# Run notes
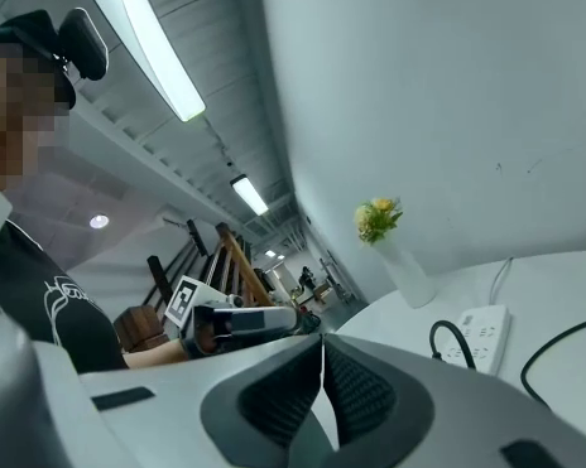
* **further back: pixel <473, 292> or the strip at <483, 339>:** Pixel <473, 292>
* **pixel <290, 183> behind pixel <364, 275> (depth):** 2.9 ft
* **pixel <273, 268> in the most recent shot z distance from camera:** 13.7 ft
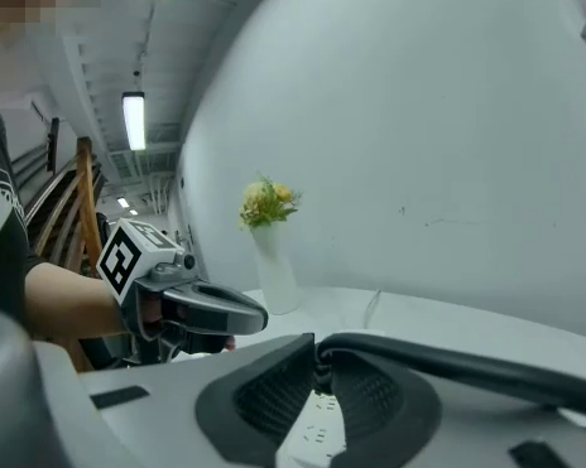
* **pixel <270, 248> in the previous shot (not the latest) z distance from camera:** 13.8 ft
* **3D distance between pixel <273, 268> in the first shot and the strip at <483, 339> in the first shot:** 13.5 ft
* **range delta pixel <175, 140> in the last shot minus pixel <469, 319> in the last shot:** 7.9 ft
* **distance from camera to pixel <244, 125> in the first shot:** 6.2 ft
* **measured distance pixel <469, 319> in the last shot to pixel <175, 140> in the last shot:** 11.9 ft
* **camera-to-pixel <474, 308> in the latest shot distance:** 0.9 ft
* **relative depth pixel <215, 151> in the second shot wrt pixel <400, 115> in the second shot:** 3.4 ft
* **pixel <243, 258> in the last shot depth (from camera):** 4.3 ft
